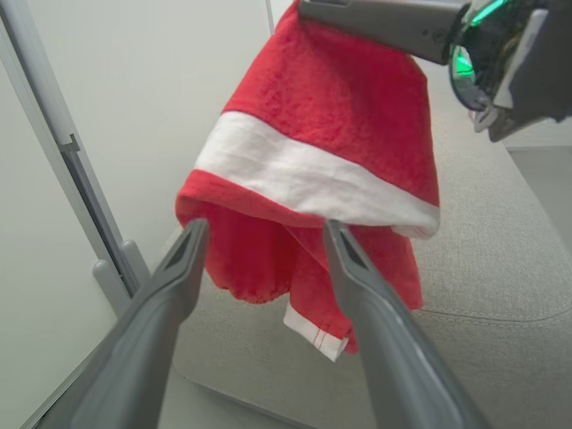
Not the pixel distance, the real one: how far is the surface at <369, 160> from the surface at <300, 93>?
[A] 17mm
[B] 10mm
[C] 53mm
[D] 30mm
[C] 53mm

Distance of the surface at <369, 160> from the lens?
[A] 83mm
[B] 166mm
[B] 166mm

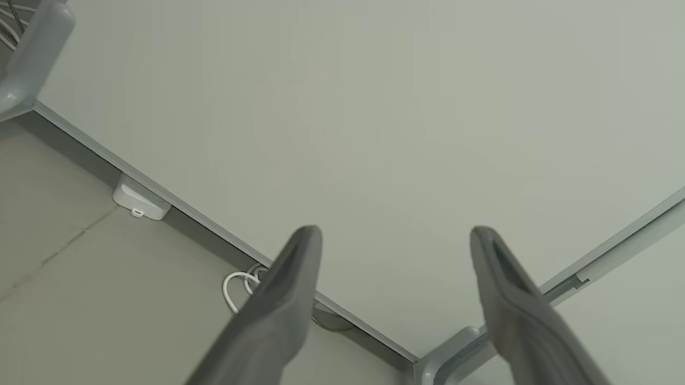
Not the pixel distance, the real one: how far is the surface at <242, 210> from the surface at <61, 201>?
[A] 437mm
[B] 286mm
[C] 665mm
[D] 188mm
[B] 286mm

Distance of the surface at <179, 136> from the lens?
[A] 2678mm
[B] 743mm
[C] 1411mm
[B] 743mm

